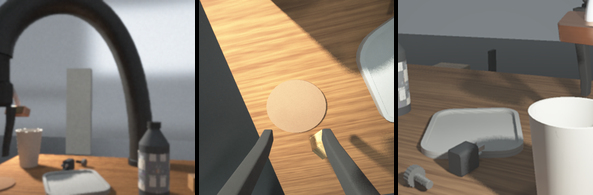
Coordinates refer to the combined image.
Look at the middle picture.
(1) The block at pixel (x=318, y=145) and the point at (x=246, y=42): which of them is farther from the lens?
Solution: The block at pixel (x=318, y=145).
(2) Work out how far the block at pixel (x=318, y=145) is from the point at (x=295, y=97). Measure in cm. Don't use digits.
Solution: Nine centimetres.
(3) For this image, is the point at (x=278, y=81) less than 31 centimetres away from the camera?
Solution: Yes.
(4) how far away is the coaster at pixel (x=296, y=106) from the camera in this shot
Measure in cm. Don't use digits.
Solution: Seventeen centimetres.
